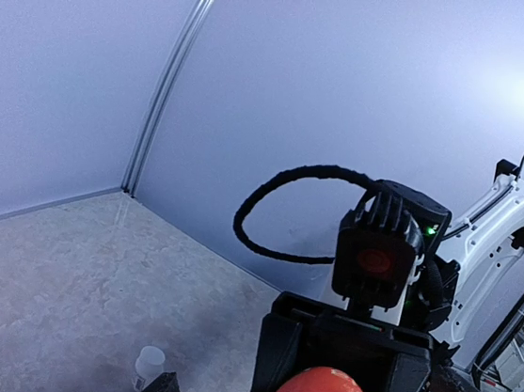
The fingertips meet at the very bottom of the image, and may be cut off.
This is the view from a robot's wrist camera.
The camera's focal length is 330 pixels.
How far ahead along the tool axis is the small white bottle seen at x=151, y=359 from the TCP (mm)? Digits only.
158
Should you shift left or right to be lined up with the small white bottle seen at x=151, y=359?
left
